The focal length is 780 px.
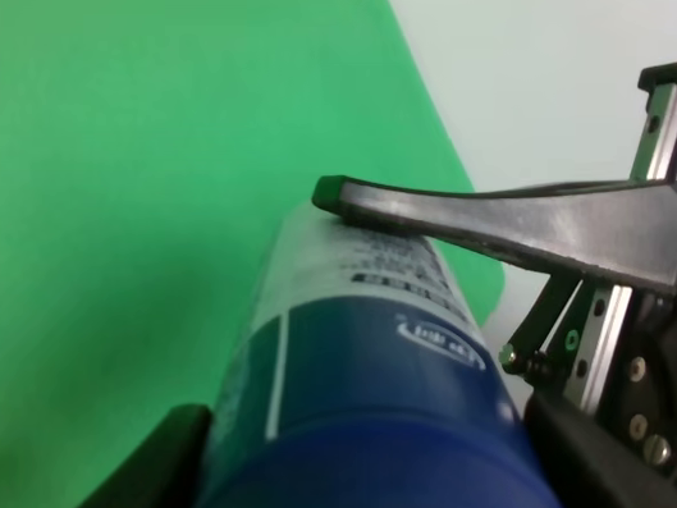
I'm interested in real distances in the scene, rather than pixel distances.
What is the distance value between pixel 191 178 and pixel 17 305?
0.122 m

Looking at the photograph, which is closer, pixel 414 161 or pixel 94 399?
pixel 94 399

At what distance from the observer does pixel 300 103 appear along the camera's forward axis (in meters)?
0.516

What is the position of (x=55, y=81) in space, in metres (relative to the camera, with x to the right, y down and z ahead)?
(-0.149, -0.091, 0.412)

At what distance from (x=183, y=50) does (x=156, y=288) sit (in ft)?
0.464

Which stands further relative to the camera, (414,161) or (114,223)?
(414,161)

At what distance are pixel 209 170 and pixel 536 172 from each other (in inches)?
10.58

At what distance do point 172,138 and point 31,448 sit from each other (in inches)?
7.31

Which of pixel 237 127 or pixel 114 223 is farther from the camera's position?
pixel 237 127

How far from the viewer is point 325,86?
53.0cm

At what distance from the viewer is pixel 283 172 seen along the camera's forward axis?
50.6cm

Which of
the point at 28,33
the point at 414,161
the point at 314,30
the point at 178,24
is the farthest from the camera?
the point at 414,161

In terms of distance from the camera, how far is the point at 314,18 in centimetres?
52.5

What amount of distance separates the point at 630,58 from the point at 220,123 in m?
0.275

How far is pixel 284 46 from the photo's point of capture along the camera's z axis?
1.667 ft

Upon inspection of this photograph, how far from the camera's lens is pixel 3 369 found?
393 millimetres

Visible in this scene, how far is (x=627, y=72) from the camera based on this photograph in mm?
531

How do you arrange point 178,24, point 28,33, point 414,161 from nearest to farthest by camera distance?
point 28,33 → point 178,24 → point 414,161

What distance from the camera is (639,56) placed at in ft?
1.712

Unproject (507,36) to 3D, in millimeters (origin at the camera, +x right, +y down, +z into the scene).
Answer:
(118, -153, 551)

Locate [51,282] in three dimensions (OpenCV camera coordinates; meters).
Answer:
(-0.152, 0.015, 0.413)

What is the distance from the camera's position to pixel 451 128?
24.19 inches

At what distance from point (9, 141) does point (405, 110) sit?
0.954ft
